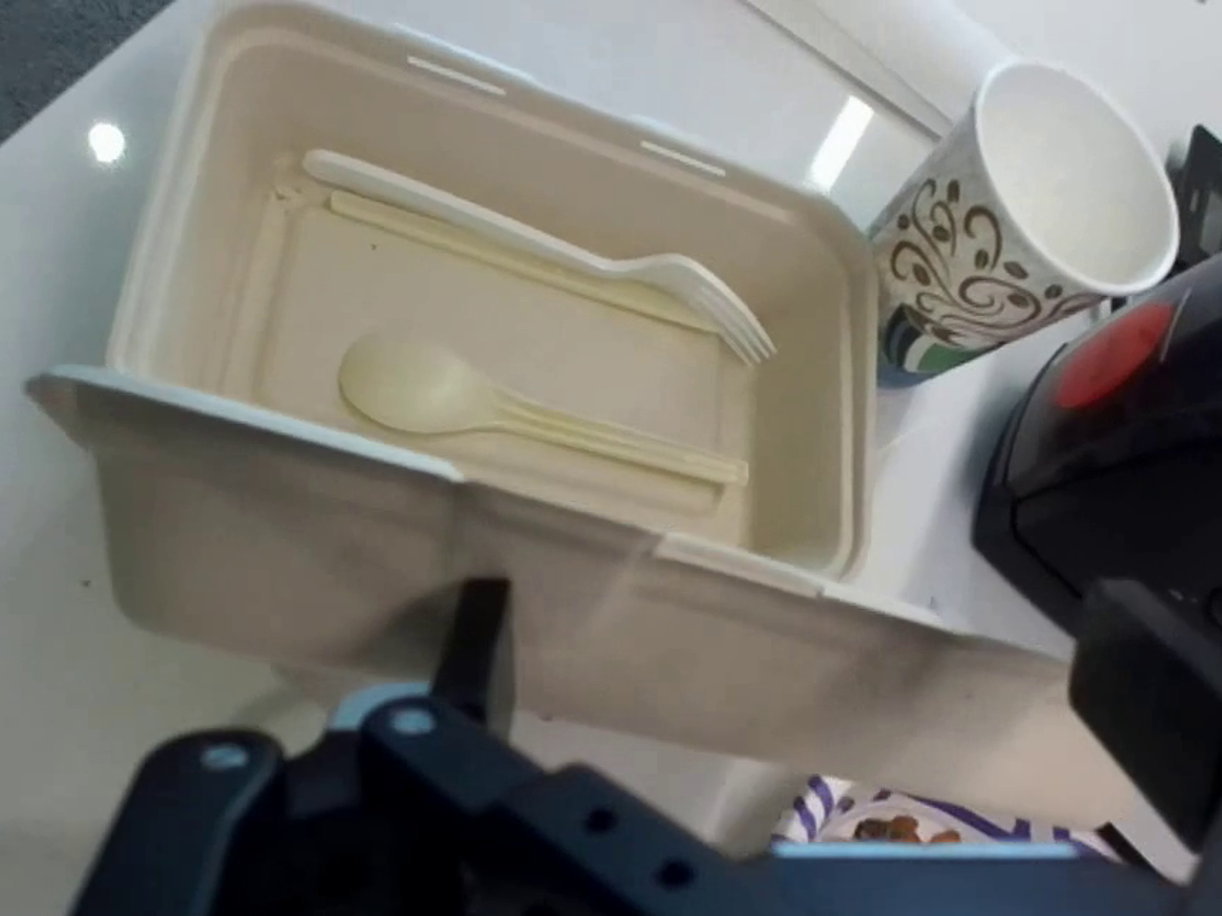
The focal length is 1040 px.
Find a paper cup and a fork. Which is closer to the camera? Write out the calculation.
Paper cup: pixel (1022, 232), depth ≈ 32.0 cm
Fork: pixel (667, 272), depth ≈ 37.5 cm
Depths: 32.0 < 37.5
Closer: paper cup
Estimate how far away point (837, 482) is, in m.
0.341
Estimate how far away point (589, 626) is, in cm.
17.3
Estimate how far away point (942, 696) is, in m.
0.190
